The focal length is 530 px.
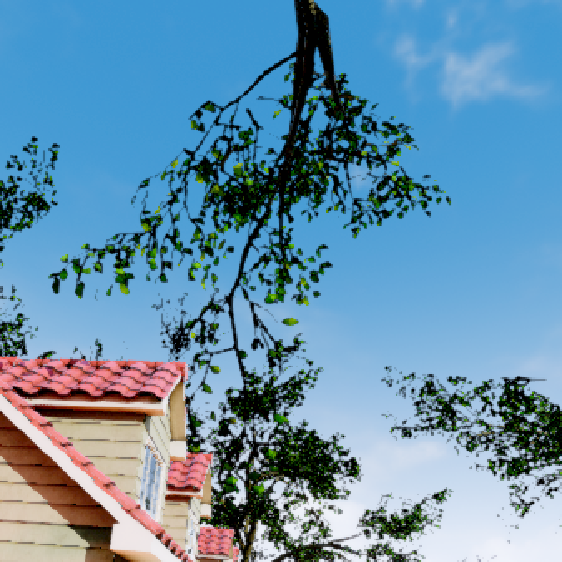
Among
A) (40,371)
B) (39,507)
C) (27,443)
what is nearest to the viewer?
(39,507)

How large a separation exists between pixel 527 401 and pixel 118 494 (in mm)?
11614

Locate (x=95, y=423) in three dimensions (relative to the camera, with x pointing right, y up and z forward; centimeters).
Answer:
(-272, -209, 723)

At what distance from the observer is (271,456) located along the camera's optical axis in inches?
401

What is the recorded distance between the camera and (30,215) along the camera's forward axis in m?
25.7

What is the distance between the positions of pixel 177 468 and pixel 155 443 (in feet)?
15.1

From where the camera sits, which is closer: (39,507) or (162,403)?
(39,507)

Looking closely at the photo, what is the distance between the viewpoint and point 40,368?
836 cm

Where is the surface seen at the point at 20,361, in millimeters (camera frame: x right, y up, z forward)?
(-4637, -1441, 8795)

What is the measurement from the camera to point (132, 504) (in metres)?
5.97

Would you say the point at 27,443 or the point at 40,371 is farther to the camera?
the point at 40,371

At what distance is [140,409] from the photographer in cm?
728

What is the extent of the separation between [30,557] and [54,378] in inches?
120

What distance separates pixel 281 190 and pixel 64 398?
291 inches

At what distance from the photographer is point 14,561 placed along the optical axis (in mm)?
5618

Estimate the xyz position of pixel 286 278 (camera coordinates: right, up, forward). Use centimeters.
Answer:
(5, -8, 1379)

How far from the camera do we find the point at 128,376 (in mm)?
7977

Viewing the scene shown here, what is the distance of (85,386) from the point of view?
24.2 ft

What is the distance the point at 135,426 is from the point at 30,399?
5.39 feet

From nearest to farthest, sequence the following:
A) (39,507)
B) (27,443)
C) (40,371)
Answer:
(39,507)
(27,443)
(40,371)

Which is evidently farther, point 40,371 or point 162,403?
point 40,371

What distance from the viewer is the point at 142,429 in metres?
7.19

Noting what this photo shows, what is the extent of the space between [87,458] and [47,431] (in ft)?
2.12
